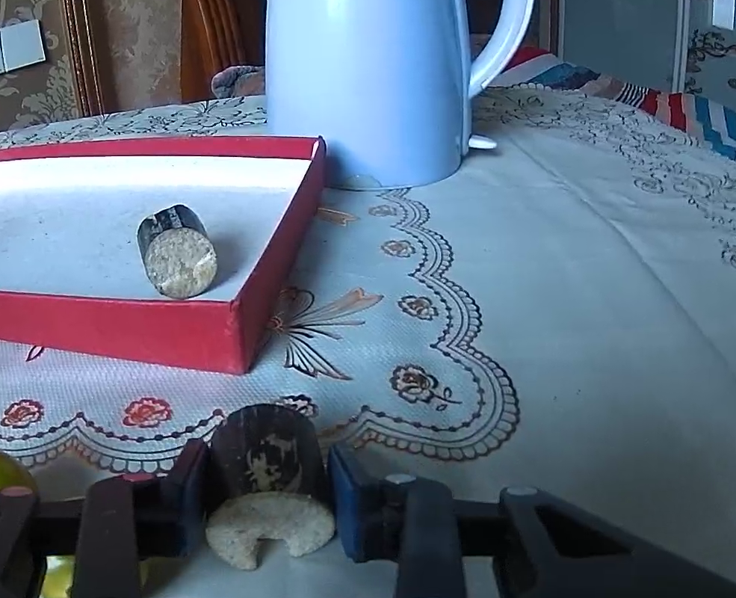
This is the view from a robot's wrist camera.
the depth at the white kettle located at (375,25)?

331mm.

the depth at the red tray located at (24,324)?

204mm.

the depth at point (521,100)?

631mm.

the depth at point (499,213)?

340mm.

